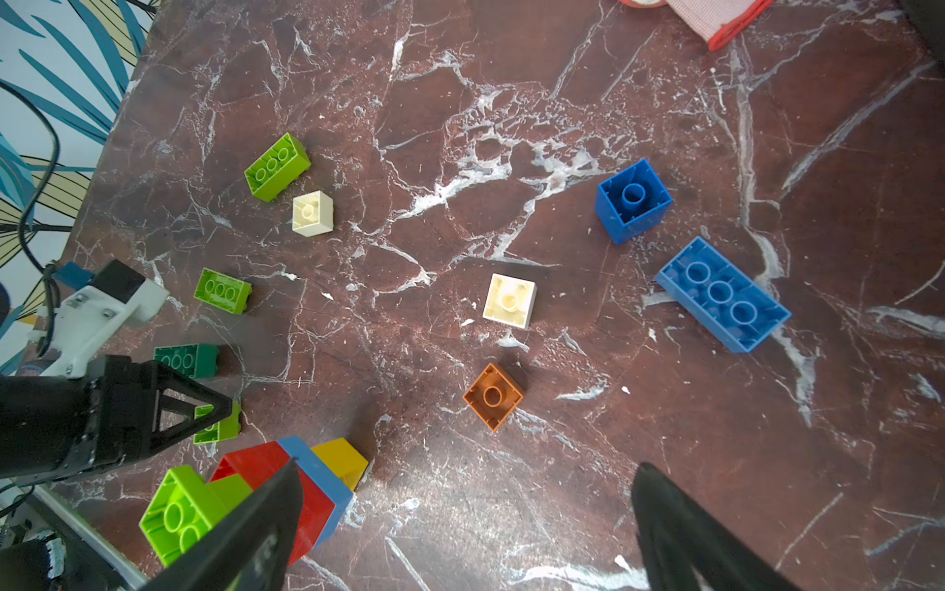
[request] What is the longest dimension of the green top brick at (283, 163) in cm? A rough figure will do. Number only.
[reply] 7
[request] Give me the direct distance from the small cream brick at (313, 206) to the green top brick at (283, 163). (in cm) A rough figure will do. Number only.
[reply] 7
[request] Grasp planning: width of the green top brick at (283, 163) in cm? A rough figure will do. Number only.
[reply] 4
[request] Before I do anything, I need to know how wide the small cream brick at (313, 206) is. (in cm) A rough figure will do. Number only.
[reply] 4
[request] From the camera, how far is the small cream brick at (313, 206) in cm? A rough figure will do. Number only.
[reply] 32
